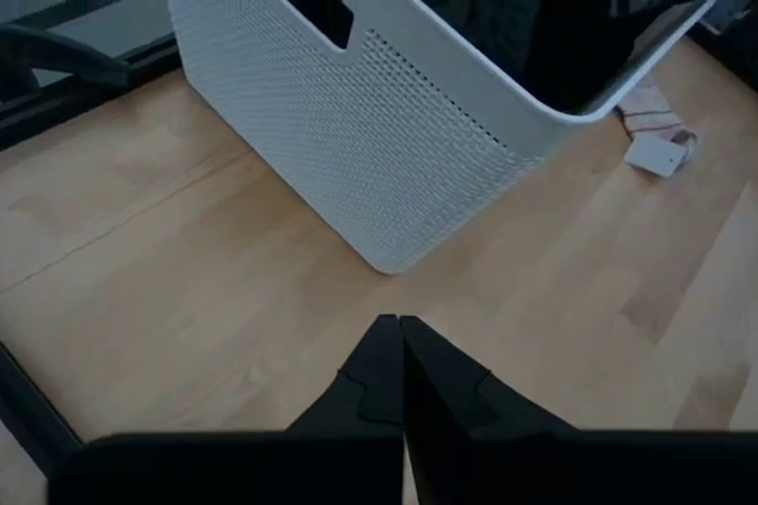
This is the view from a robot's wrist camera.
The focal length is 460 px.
For the small white label, the width is 38 mm.
The small white label is at a depth of 491 mm.
The real-world distance between the white bin at (393, 125) and the small white label at (656, 155) is approximately 405 mm.
